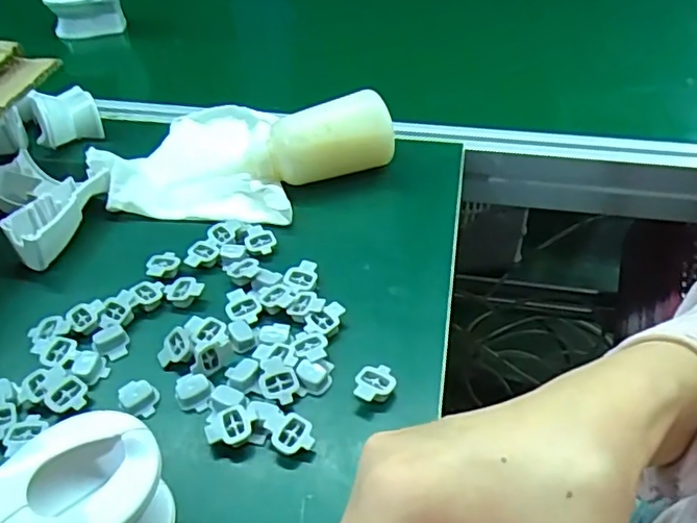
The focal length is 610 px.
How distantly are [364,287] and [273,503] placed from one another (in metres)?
0.16

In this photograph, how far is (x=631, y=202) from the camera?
58.0cm

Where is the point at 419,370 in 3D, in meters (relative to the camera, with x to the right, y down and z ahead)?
(0.042, 0.065, 0.365)

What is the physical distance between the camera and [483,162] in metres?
0.57

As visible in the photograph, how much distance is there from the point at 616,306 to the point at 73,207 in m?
1.11

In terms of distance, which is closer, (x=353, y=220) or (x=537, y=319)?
(x=353, y=220)

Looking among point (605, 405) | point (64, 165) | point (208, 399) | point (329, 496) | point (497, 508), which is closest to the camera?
point (497, 508)

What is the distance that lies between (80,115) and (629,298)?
1093 millimetres

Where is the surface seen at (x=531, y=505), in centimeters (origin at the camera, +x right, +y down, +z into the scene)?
(5.5, 7.4, 18.5)

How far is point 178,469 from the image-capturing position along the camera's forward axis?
1.044 feet

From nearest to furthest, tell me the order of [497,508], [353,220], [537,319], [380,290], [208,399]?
[497,508], [208,399], [380,290], [353,220], [537,319]

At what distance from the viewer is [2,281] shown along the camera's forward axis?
1.389ft

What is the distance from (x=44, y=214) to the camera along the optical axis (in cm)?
43.6

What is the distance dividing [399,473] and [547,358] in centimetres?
116.4

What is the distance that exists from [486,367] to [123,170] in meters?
0.98

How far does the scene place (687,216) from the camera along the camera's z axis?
0.58 m

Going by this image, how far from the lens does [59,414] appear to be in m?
0.34

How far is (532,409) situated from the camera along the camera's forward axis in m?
0.21

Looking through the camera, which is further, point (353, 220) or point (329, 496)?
point (353, 220)

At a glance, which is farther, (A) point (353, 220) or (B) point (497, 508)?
(A) point (353, 220)

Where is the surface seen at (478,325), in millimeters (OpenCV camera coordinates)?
(273, 134, 1281)

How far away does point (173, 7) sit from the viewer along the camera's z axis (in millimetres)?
784

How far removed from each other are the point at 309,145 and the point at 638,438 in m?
0.33
